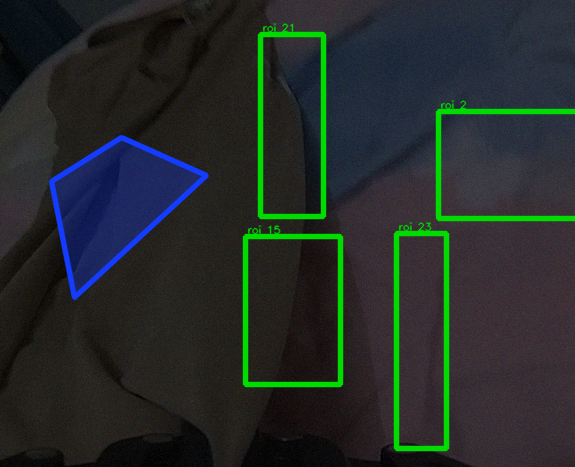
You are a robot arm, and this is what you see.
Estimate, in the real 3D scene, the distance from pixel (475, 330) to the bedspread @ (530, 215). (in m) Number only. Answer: 0.073
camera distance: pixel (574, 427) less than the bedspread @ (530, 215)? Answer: Yes
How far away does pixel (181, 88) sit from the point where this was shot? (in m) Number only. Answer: 0.450
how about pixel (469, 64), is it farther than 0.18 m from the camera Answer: Yes
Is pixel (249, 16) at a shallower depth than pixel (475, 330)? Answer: No
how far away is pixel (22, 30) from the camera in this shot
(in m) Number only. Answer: 1.602
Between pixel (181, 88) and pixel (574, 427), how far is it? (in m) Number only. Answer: 0.394
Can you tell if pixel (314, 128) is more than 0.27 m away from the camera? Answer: Yes
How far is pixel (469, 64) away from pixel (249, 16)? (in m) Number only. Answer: 0.228
